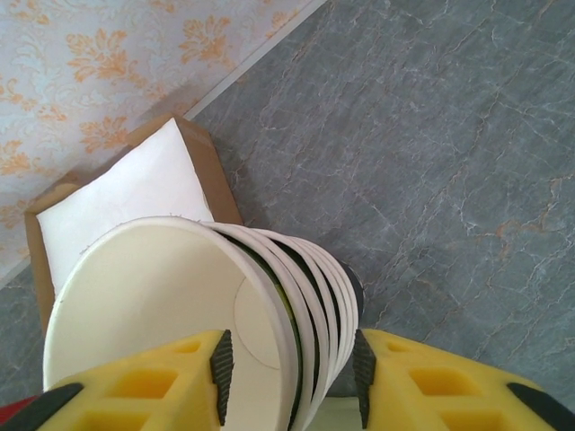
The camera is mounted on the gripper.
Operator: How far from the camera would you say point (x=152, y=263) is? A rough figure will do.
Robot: The depth is 14 centimeters.
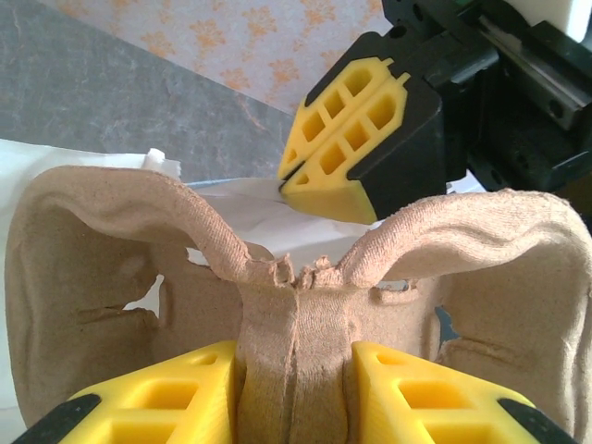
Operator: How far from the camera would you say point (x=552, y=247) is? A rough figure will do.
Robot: The depth is 10 centimeters.
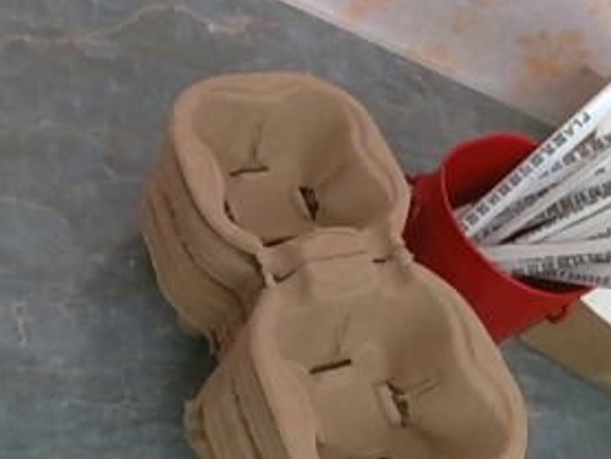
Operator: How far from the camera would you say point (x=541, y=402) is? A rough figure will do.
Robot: The depth is 53 centimeters.
